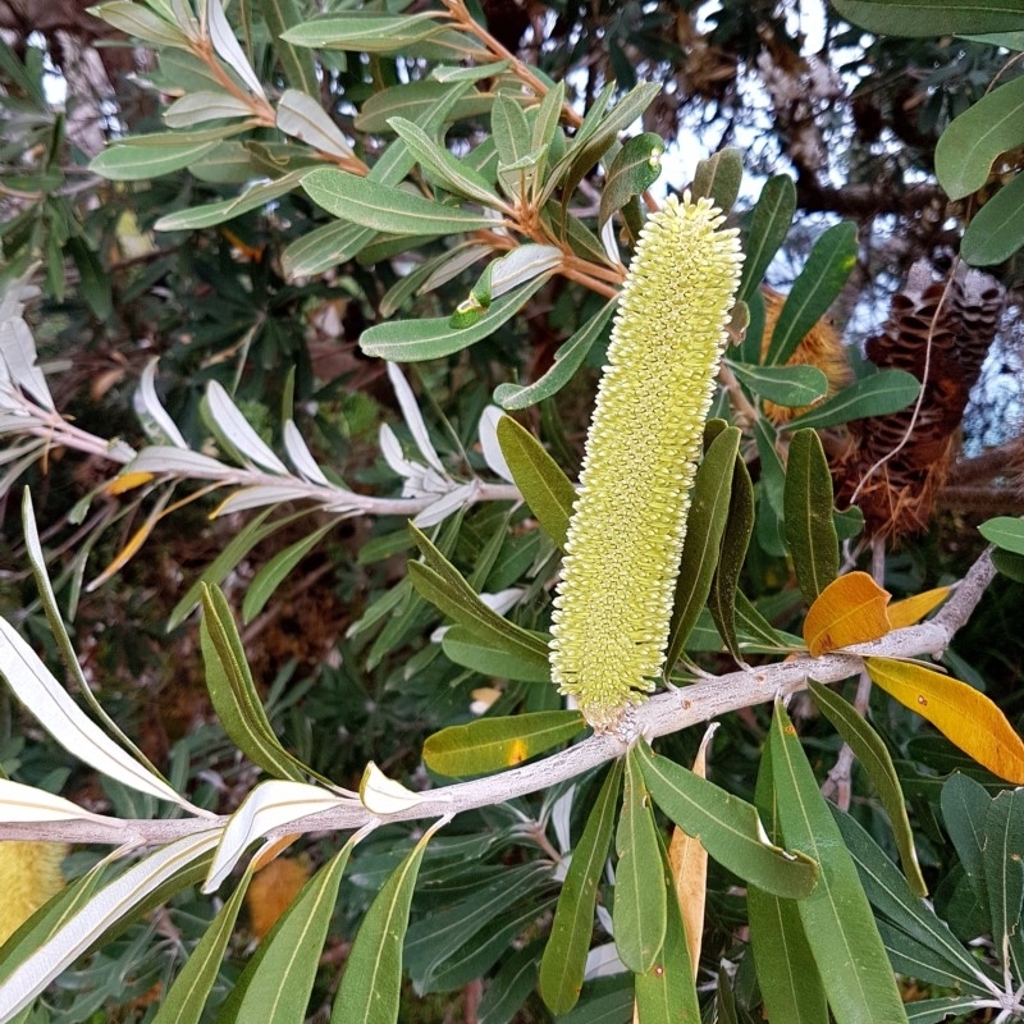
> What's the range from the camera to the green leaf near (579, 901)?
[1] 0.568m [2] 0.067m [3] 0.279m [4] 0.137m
3
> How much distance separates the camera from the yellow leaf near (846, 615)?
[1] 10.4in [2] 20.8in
1
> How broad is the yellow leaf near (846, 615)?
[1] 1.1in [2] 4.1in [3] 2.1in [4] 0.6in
4
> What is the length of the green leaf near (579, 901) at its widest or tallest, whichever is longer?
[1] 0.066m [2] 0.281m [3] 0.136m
1
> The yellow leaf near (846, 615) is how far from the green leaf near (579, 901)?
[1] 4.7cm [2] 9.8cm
2
